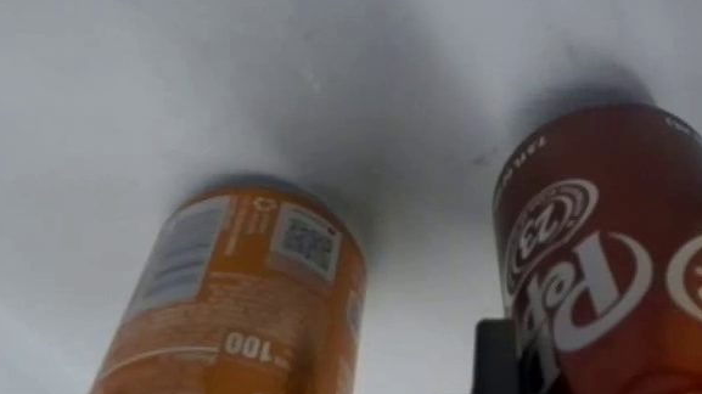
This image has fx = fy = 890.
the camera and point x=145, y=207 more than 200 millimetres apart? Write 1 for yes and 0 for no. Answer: 1
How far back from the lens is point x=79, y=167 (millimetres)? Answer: 245 millimetres
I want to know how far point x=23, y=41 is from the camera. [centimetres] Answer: 22.8 centimetres
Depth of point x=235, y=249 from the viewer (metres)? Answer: 0.215 metres
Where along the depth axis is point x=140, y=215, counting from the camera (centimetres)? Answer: 25.2 centimetres
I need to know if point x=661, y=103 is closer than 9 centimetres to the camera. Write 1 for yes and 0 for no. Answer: 0
